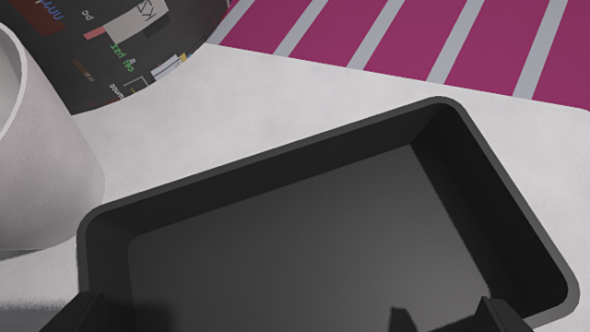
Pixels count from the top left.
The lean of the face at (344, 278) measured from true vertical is 90 degrees.
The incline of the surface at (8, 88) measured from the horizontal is 78 degrees.
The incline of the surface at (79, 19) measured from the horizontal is 89 degrees.
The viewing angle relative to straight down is 26 degrees.
